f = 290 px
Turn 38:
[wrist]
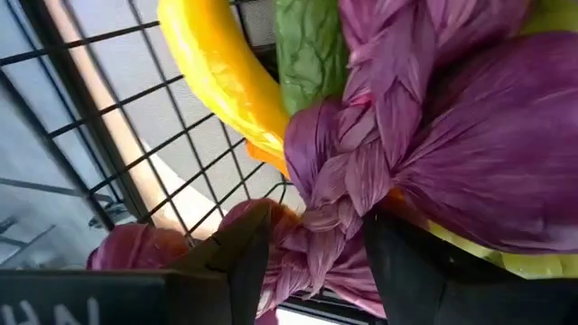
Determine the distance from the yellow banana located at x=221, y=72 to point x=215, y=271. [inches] 4.9 inches.
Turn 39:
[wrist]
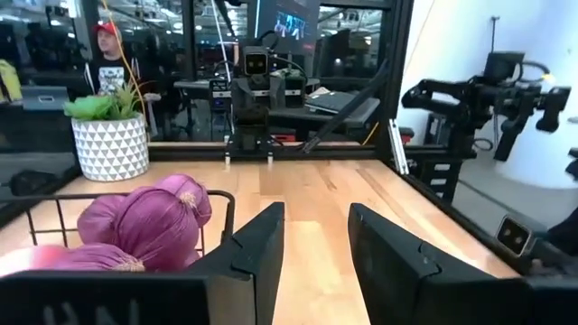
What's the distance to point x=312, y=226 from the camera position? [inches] 18.6 inches.
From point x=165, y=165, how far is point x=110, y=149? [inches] 5.8 inches.
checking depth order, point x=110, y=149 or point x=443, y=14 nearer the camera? Point x=110, y=149.
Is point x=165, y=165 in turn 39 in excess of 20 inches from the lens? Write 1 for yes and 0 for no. 1
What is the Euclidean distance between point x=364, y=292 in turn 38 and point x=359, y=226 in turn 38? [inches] 1.2 inches.
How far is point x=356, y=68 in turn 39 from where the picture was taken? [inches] 135.2 inches.
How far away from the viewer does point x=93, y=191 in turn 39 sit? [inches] 22.4 inches.
